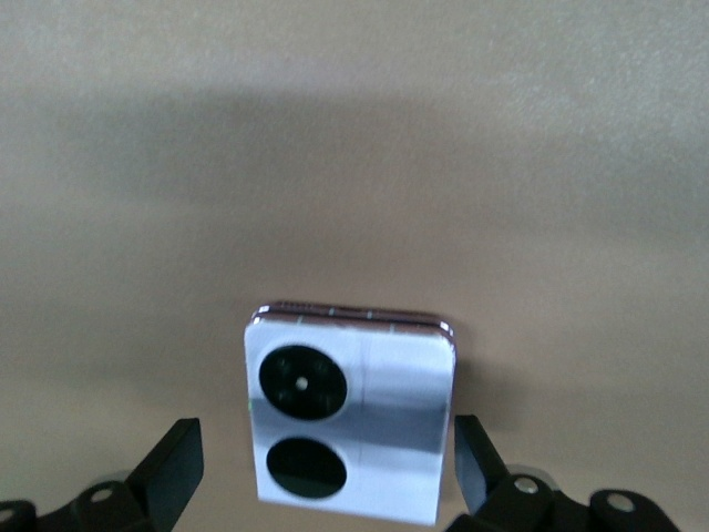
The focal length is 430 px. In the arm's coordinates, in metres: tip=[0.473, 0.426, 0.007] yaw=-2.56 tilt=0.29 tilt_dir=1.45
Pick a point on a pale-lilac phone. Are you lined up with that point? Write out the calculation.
Pale-lilac phone: at (351, 426)
Going straight down, the gripper lands at: (328, 423)
Gap right in the picture ≈ 0.010 m
Gap up in the picture ≈ 0.008 m
Picture right, in the arm's axes = (cos(yaw), sin(yaw)) = (cos(-2.56), sin(-2.56)) = (-0.836, -0.549)
Picture up, in the arm's axes = (-sin(yaw), cos(yaw)) = (0.549, -0.836)
Move = gap right × picture right + gap up × picture up = 0.010 × (-0.836, -0.549) + 0.008 × (0.549, -0.836) = (-0.004, -0.012) m
Goal = tip + move = (0.473, 0.426) + (-0.004, -0.012) = (0.469, 0.414) m
Length of the move = √((-0.004)² + (-0.012)²) = 0.013 m
Lined up (within 0.02 m)? 0.013 < 0.02, so yes
